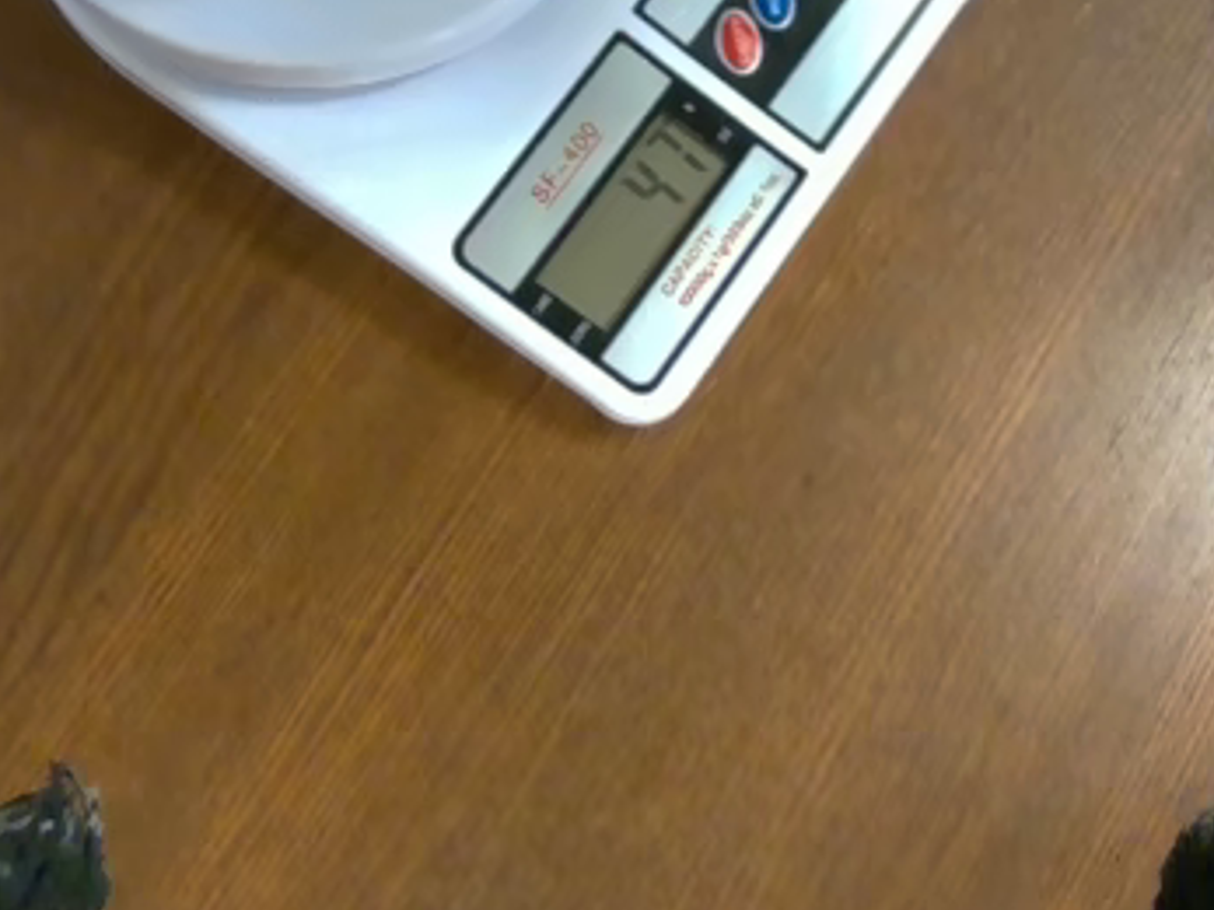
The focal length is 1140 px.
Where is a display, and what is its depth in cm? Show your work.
Position in the image: (620, 239)
Edges: (571, 305), (698, 138)
Size in the image = √((698 − 571)² + (305 − 138)²) = 210 px
True size ≈ 5.0 cm
Depth = focal length × true size ÷ size in the image = 1140 × 5.0 ÷ 210 = 27.1 cm
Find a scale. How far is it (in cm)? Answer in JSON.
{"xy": [565, 75], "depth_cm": 26.3}
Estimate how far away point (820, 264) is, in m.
0.284
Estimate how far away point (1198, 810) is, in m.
0.269
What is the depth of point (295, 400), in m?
0.270
